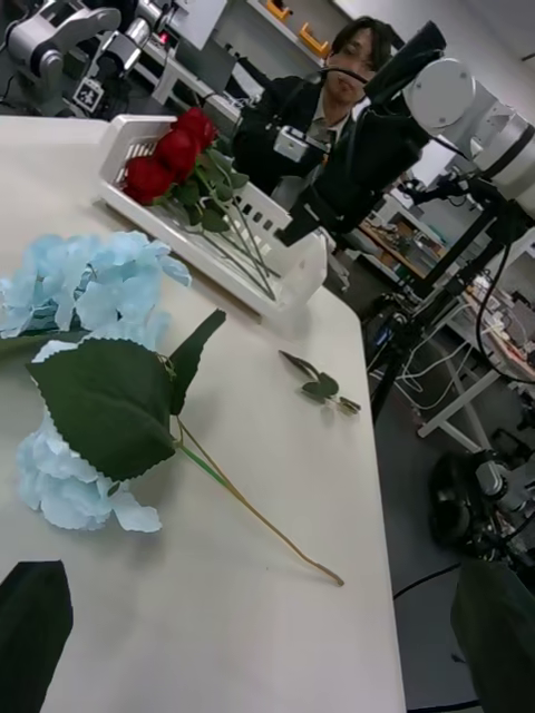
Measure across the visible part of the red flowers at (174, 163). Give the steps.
Real size ≈ 6.8 cm
Edge pixels: (157, 144), (187, 178)
Size in the image = √((187 - 157)² + (178 - 144)²) = 45 px
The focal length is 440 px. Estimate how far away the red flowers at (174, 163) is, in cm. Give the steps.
Distance = focal length × real size / size in the image = 440 × 6.8 / 45 = 66.5 cm
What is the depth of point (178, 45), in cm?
270.3
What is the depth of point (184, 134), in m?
0.70
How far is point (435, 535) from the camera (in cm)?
201.1
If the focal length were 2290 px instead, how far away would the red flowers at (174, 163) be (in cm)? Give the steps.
Distance = focal length × real size / size in the image = 2290 × 6.8 / 45 = 346.0 cm
